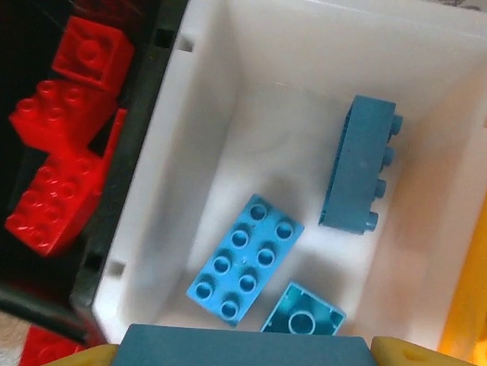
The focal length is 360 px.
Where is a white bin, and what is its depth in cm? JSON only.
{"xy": [264, 78], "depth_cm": 20.4}
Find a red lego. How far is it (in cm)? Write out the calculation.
Pixel: (95, 53)
Opposite edges: (60, 42), (128, 66)
Size in the image = sqrt((128 - 60)**2 + (66 - 42)**2) = 72 px
Actual size ~ 3.8 cm
Depth = focal length * actual size / size in the image = 360 * 3.8 / 72 = 19.0 cm
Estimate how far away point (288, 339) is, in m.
0.093
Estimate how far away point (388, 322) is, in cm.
14.7
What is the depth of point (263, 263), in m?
0.185
